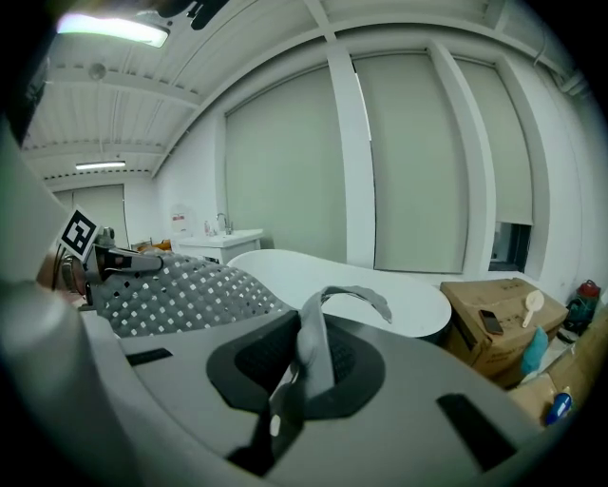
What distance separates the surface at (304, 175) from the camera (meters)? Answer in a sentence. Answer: Relative to the camera, the surface at (304, 175) sits at a depth of 1.229 meters.
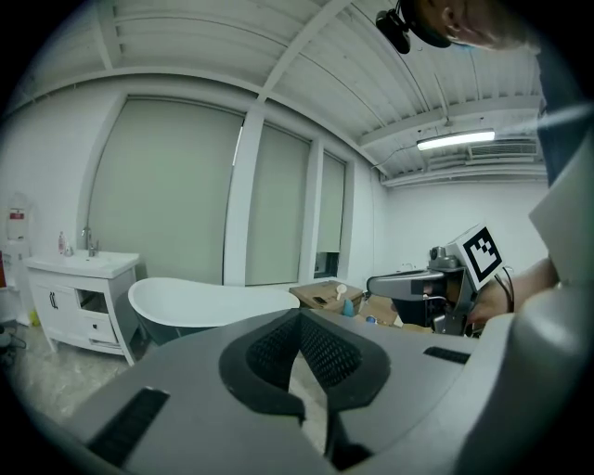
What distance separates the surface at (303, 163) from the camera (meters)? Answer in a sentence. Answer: Relative to the camera, the surface at (303, 163) sits at a depth of 1.858 meters.
